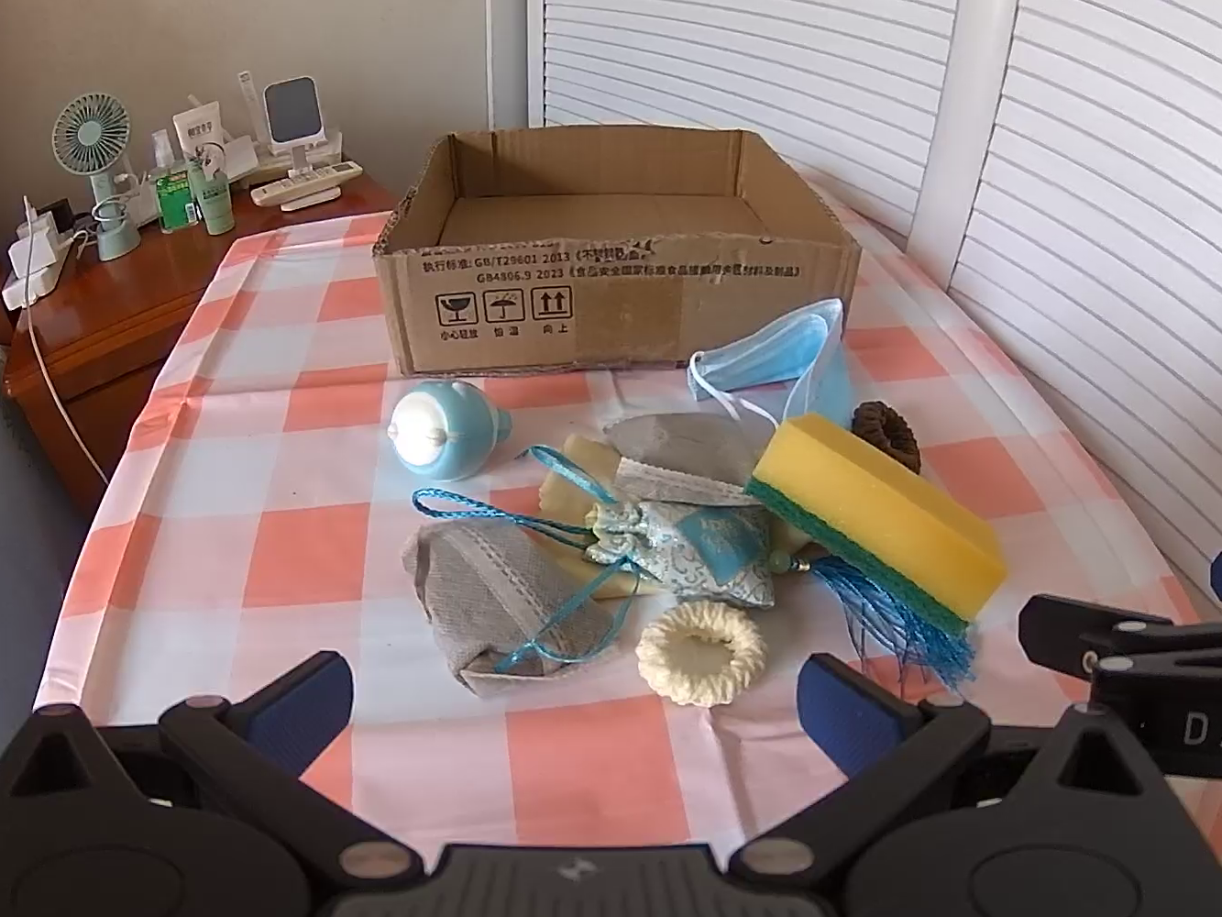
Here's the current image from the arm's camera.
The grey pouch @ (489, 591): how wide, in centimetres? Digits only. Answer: 5.2
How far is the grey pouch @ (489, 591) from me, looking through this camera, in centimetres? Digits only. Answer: 24.3
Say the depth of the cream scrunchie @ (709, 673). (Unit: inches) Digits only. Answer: 9.1
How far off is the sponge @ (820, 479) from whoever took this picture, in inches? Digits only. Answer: 9.1
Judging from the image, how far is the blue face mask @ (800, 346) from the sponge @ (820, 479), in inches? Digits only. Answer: 5.1
